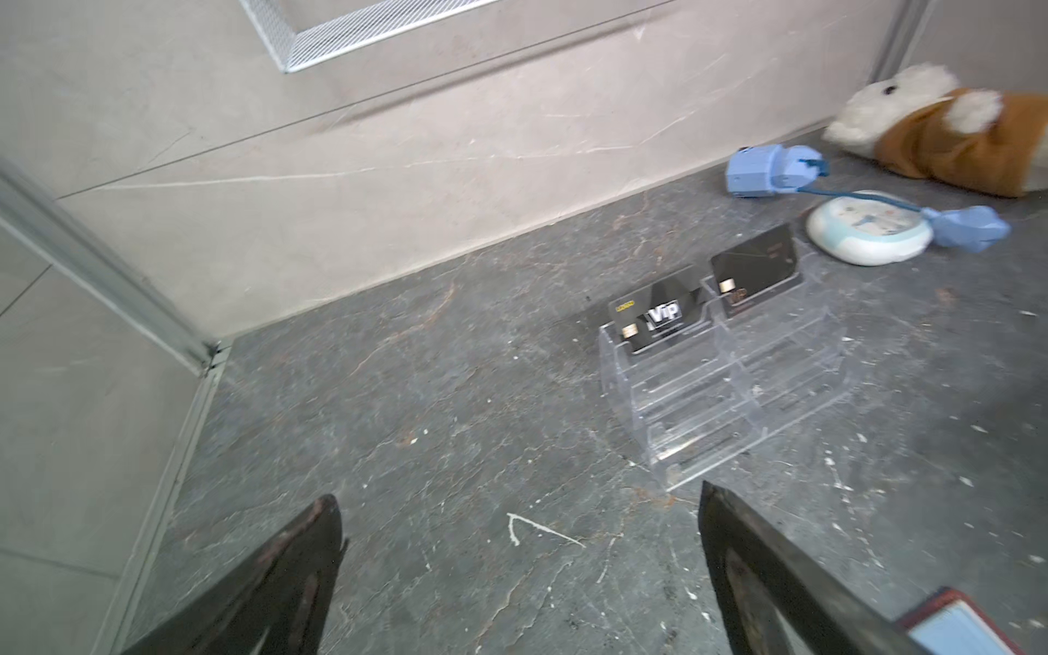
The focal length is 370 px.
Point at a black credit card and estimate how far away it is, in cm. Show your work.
Location: (653, 312)
Edge pixels: (617, 331), (702, 288)
Span in pixels = sqrt((702 - 617)**2 + (331 - 288)**2) = 95 px
Actual span ~ 8.5 cm
Distance from the camera = focal length * actual span / span in pixels = 370 * 8.5 / 95 = 33.1 cm
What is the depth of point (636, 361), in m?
0.314
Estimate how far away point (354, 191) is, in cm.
50.9
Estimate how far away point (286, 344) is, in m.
0.522
